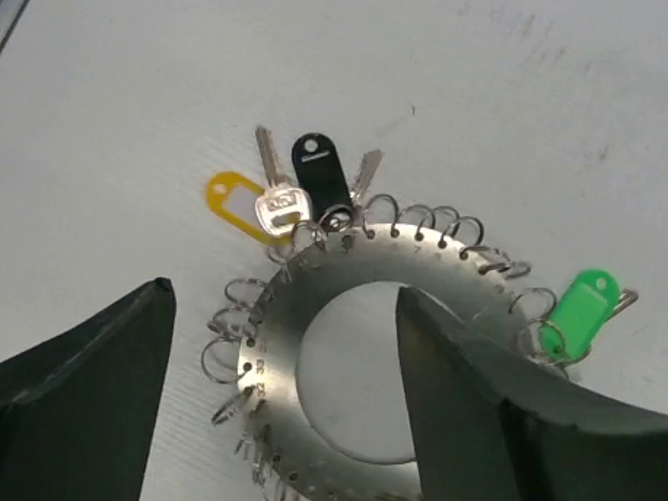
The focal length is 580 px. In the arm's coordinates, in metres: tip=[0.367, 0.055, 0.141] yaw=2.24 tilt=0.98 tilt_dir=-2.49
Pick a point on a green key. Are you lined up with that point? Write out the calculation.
Green key: at (587, 304)
Going straight down, the gripper lands at: (286, 291)
Gap right in the picture ≈ 0.144 m
Gap up in the picture ≈ -0.005 m
Picture right, in the arm's axes = (cos(yaw), sin(yaw)) = (cos(2.24), sin(2.24)) = (-0.620, 0.784)
Picture up, in the arm's axes = (-sin(yaw), cos(yaw)) = (-0.784, -0.620)
Move = gap right · picture right + gap up · picture up = 0.144 · (-0.620, 0.784) + (-0.005) · (-0.784, -0.620) = (-0.085, 0.116) m
Goal = tip + move = (0.367, 0.055) + (-0.085, 0.116) = (0.282, 0.171) m
Length of the move = √((-0.085)² + 0.116²) = 0.144 m
Lined up (within 0.02 m)? 0.144 ≥ 0.02, so no
